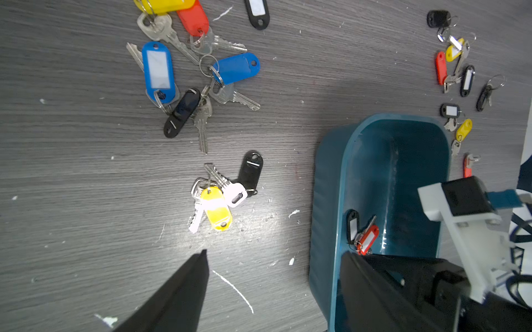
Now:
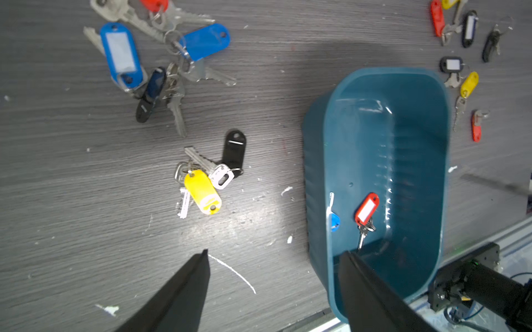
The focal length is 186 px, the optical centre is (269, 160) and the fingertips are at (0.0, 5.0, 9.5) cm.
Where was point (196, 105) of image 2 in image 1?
[220, 125]
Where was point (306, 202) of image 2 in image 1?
[311, 226]
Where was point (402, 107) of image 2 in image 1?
[409, 147]
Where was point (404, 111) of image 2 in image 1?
[410, 150]
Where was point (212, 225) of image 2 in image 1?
[220, 241]
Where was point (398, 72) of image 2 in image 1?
[411, 119]
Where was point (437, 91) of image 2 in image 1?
[441, 138]
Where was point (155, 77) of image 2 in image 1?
[187, 96]
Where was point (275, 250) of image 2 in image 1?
[277, 271]
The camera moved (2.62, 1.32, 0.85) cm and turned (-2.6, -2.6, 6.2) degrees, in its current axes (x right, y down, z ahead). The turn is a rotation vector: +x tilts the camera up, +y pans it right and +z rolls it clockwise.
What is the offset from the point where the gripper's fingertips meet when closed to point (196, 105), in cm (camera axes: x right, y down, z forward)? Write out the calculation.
Same point in image 1: (220, 125)
Lens distortion: small
Corrected for the turn = (220, 125) rotated by (2.6, 2.6, -6.2) degrees = (225, 122)
Shift in x = 225 - 196 = 29 px
Pixels from centre = 225 - 269 = -44 px
Depth = (focal length * move right - pixels from centre * move ahead) / shift = (186 * 2.62 - (-44) * 0.85) / 29 = (487.32 - (-37.4)) / 29 = 524.72 / 29 = 18.1 cm
Right of the camera ≈ -7.2 cm
Down from the camera ≈ -5.1 cm
Offset = (right, down, depth) - fingertips = (-7.2, -5.1, 18.1) - (0.0, 5.0, 9.5) = (-7.2, -10.1, 8.6) cm
Between the fingers? no
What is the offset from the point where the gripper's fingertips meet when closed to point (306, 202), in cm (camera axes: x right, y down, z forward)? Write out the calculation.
Same point in image 1: (311, 226)
Lens distortion: small
Corrected for the turn = (311, 226) rotated by (2.6, 2.6, -6.2) degrees = (326, 212)
Shift in x = 326 - 306 = 20 px
Pixels from centre = 326 - 269 = 57 px
Depth = (focal length * move right - pixels from centre * move ahead) / shift = (186 * 2.62 - 57 * 0.85) / 20 = (487.32 - 48.45) / 20 = 438.87 / 20 = 21.9 cm
Right of the camera ≈ 4.3 cm
Down from the camera ≈ 4.6 cm
Offset = (right, down, depth) - fingertips = (4.3, 4.6, 21.9) - (0.0, 5.0, 9.5) = (4.3, -0.4, 12.4) cm
Between the fingers? no
